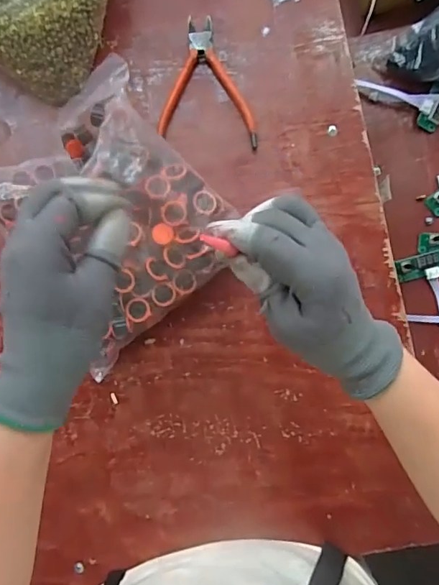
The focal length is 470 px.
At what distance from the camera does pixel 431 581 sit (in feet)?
1.648

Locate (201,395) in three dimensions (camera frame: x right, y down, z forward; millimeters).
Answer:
(-20, 105, 478)

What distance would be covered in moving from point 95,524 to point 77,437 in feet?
0.295

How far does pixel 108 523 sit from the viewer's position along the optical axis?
1.554ft

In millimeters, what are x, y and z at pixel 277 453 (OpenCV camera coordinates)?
(57, 161, 474)

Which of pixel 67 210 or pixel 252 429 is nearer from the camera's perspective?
pixel 67 210

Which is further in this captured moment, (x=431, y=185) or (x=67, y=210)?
(x=431, y=185)

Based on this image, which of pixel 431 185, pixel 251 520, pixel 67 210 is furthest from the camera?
pixel 431 185

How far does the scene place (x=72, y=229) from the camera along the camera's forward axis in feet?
0.866

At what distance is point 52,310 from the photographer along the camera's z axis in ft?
0.821

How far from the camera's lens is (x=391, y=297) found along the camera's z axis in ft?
1.568

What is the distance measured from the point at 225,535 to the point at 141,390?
16.6cm

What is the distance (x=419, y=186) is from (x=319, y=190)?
0.533 feet

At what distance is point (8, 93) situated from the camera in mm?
501

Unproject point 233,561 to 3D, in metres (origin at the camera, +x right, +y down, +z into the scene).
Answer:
(0.011, 0.237, 0.413)

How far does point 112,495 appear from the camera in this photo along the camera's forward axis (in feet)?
1.564

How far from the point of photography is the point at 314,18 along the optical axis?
492mm

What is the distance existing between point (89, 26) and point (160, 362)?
0.344m

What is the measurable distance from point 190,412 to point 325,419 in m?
0.135

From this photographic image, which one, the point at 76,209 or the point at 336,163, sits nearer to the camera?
the point at 76,209

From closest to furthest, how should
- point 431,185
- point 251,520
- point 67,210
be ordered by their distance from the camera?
point 67,210 < point 251,520 < point 431,185

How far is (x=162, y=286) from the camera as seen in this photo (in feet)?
1.458

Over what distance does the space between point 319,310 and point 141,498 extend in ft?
1.019
